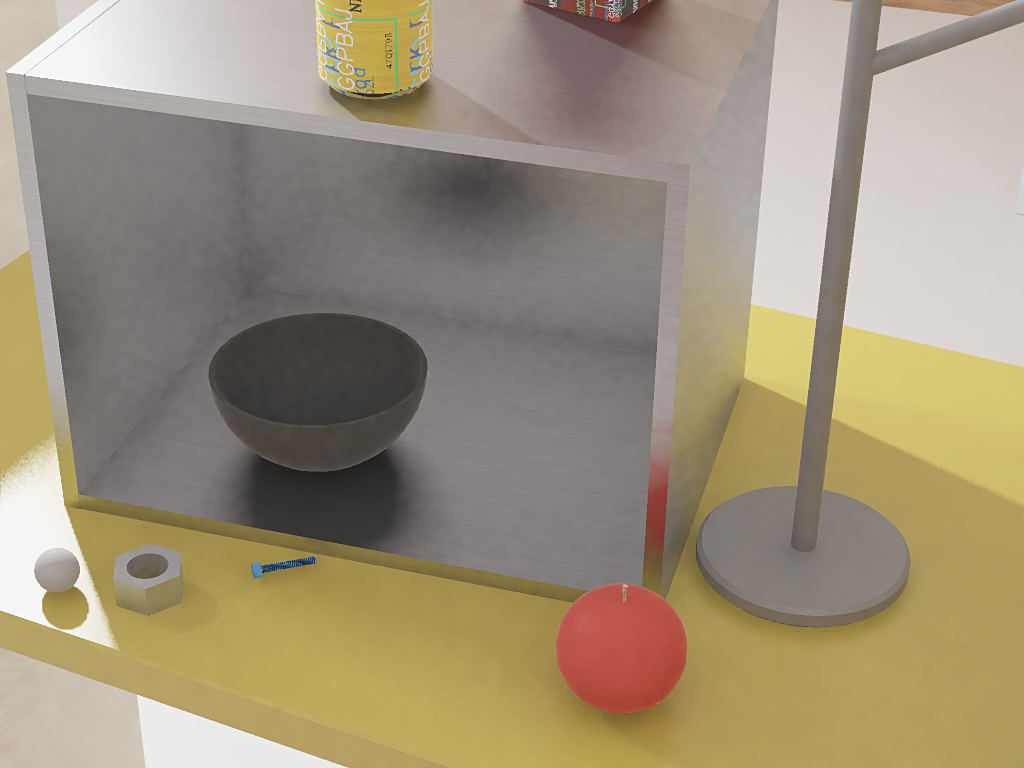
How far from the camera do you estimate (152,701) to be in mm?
2277

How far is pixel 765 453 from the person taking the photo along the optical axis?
4.247ft

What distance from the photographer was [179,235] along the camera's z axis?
1.312 m

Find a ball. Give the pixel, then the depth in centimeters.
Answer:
(57, 570), 114.2 centimeters

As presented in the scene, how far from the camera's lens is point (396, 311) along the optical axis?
1.425m

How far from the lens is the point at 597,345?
1388 mm

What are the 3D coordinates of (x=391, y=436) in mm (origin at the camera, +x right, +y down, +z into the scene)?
(-76, 33, 1223)

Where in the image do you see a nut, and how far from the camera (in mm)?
(148,579), 1138 mm

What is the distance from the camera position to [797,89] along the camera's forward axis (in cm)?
381.6

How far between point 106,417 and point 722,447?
0.407m

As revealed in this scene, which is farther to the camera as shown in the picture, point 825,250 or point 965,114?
point 965,114

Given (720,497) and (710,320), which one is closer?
(710,320)

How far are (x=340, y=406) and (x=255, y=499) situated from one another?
0.110 metres

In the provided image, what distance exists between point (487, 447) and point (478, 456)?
12 millimetres

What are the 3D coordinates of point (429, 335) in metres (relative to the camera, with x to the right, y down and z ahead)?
(-0.060, -0.035, 1.397)

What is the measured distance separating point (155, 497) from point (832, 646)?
0.431m

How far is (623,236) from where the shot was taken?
1342 millimetres

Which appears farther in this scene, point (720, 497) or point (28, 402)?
point (28, 402)

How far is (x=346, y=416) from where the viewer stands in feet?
4.255
